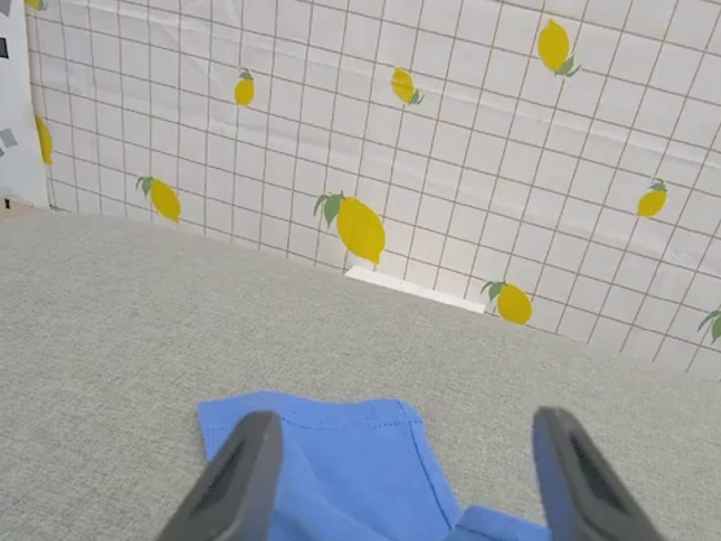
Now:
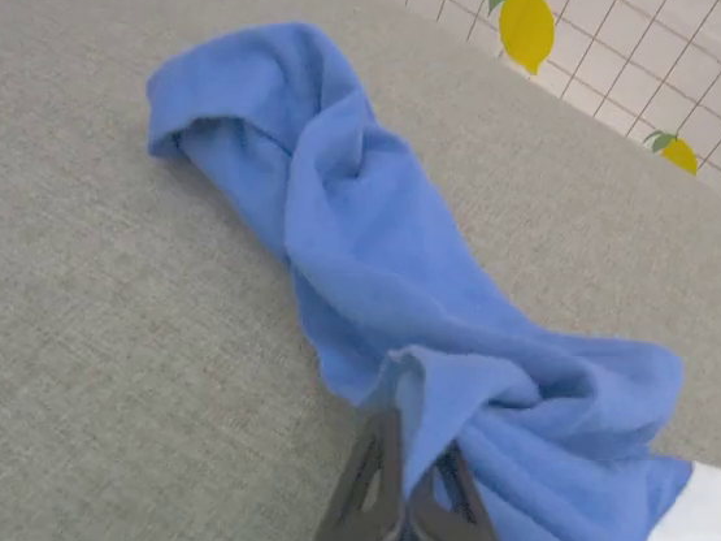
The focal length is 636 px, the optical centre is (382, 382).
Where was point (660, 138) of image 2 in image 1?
[493, 287]
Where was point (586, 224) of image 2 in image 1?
[362, 362]
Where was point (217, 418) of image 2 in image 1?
out of view
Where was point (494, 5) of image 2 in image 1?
[330, 219]
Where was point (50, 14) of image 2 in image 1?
out of view
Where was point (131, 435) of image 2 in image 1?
out of view
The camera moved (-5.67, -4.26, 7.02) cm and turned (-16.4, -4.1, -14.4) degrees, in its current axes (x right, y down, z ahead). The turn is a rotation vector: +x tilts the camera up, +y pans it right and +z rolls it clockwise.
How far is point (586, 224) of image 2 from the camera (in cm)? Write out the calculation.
Same point in image 1: (362, 362)
Lens distortion: small
Corrected for the turn = (362, 362) rotated by (16.4, 4.1, 14.4) degrees = (437, 176)
Parallax in x = 437 - 586 = -149 px
Pixels from centre = 437 - 382 = 55 px
Depth = (focal length * move right - pixels from centre * move ahead) / parallax = (636 * (-5.67) - 55 * 7.02) / (-149) = (-3606.12 - 386.1) / (-149) = -3992.22 / (-149) = 26.8 cm
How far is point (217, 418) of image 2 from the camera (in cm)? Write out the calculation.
Same point in image 1: out of view, so can't triangulate
Depth: about 16.8 cm
